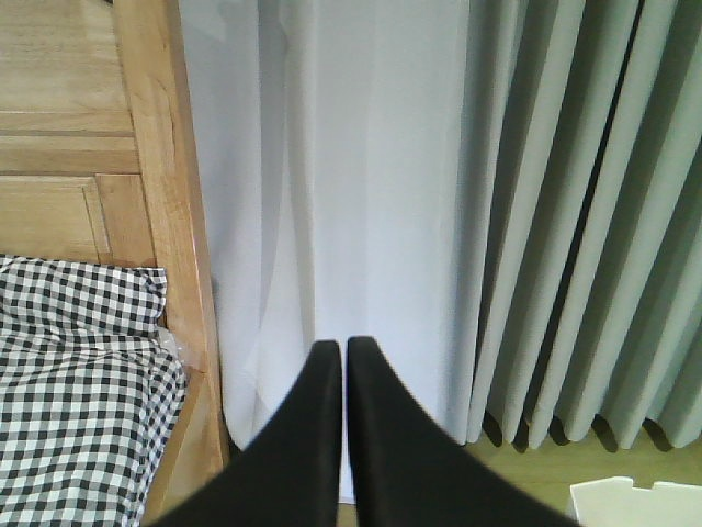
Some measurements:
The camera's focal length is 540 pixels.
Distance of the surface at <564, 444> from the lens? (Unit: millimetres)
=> The camera is 1305 mm from the surface at <564, 444>.
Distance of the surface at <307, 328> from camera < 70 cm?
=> no
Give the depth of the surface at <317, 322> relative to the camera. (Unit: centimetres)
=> It's about 89.6 cm away.
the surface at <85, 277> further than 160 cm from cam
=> no
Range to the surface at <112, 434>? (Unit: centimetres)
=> Close to 61.9 cm.
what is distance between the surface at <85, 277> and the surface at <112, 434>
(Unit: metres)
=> I get 0.265 m.
